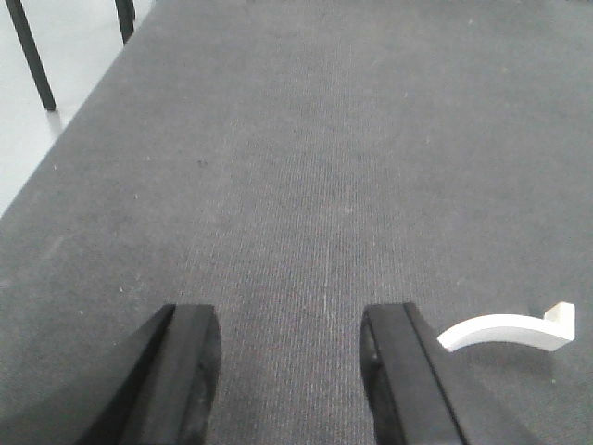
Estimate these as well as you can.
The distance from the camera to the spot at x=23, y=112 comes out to 1720 millimeters.
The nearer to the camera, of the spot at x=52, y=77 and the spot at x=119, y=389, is the spot at x=119, y=389.
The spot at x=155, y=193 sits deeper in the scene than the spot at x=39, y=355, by 88 millimeters.
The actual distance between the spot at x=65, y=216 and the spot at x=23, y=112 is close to 1627 millimeters.
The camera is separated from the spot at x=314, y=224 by 344 millimeters.
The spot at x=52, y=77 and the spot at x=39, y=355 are 1875 millimeters apart.
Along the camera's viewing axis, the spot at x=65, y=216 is 336 millimeters out.
